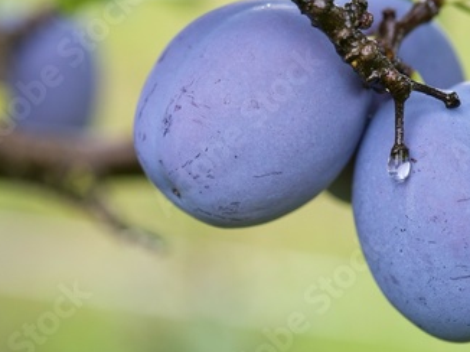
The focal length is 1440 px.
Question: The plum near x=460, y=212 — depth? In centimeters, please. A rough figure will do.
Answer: 27

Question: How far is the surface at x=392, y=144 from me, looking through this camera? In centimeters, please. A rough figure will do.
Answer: 27

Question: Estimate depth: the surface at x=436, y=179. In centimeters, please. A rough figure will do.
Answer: 27

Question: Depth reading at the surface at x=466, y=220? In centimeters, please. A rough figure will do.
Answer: 27

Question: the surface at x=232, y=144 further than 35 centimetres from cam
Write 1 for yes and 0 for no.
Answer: 0

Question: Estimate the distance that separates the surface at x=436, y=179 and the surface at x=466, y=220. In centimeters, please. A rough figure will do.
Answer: 1

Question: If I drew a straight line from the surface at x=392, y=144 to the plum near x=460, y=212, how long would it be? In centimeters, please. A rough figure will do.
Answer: 2

